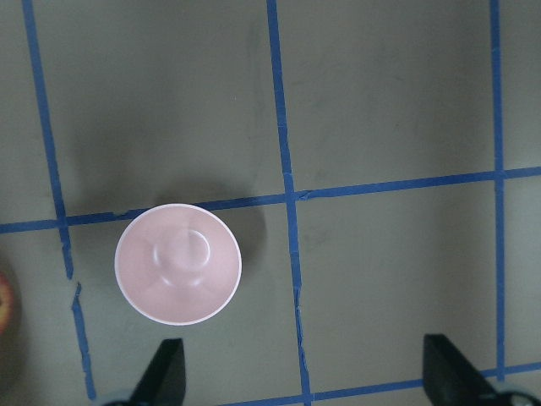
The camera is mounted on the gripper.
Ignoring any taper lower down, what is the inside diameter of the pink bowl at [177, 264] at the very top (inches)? Approx. 4.4 in.
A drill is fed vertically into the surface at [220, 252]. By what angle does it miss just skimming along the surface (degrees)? Approx. 49°.
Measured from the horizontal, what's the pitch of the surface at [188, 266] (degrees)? Approx. 5°.
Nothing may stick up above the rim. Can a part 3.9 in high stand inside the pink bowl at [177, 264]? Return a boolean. False
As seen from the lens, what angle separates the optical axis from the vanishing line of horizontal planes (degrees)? Approx. 83°.
